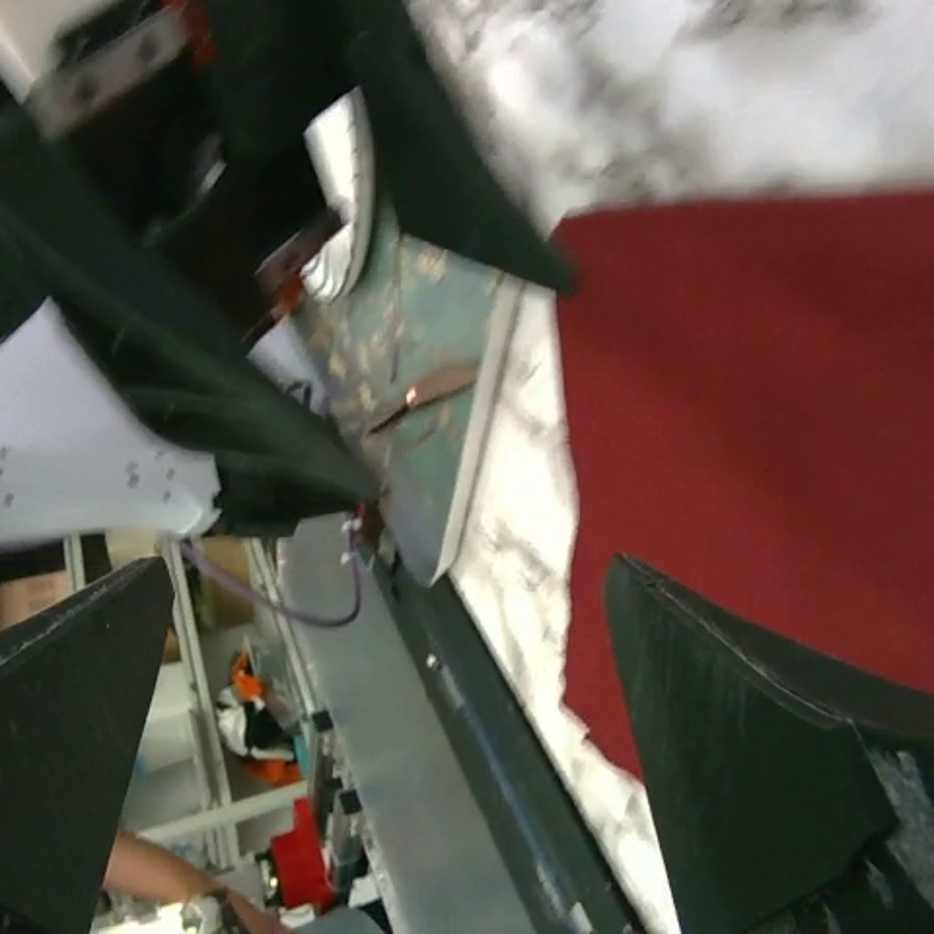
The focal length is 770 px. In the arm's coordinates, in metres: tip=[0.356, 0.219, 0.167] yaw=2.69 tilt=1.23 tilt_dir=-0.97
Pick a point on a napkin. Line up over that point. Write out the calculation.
Napkin: at (800, 429)
Going straight down, the gripper lands at: (912, 460)
Offset right in the picture ≈ -0.036 m
Offset up in the picture ≈ -0.003 m
Picture right, in the arm's axes = (cos(yaw), sin(yaw)) = (cos(2.69), sin(2.69)) = (-0.900, 0.436)
Picture up, in the arm's axes = (-sin(yaw), cos(yaw)) = (-0.436, -0.900)
Move = offset right × picture right + offset up × picture up = -0.036 × (-0.900, 0.436) + (-0.003) × (-0.436, -0.900) = (0.034, -0.013) m
New position = tip + move = (0.356, 0.219) + (0.034, -0.013) = (0.390, 0.206) m
Distance to move = √(0.034² + (-0.013)²) = 0.036 m
Lined up already (within 0.02 m)? 0.036 ≥ 0.02, so no
